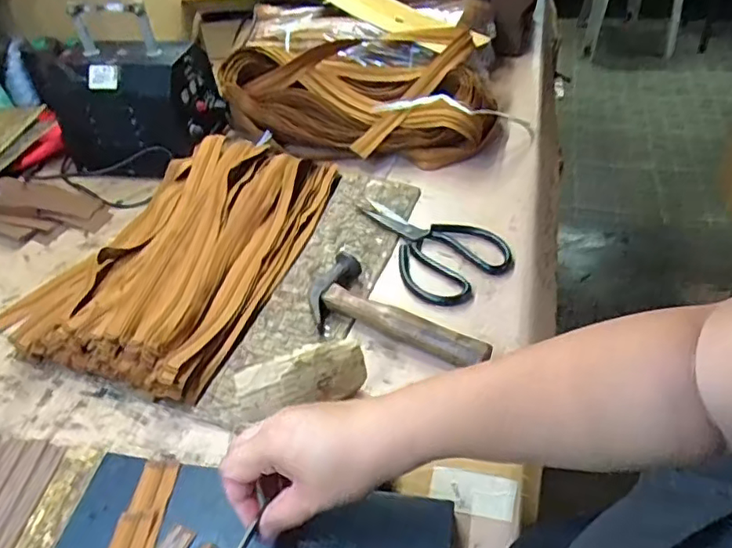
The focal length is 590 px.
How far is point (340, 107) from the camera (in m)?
0.798
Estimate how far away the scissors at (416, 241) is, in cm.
69.2
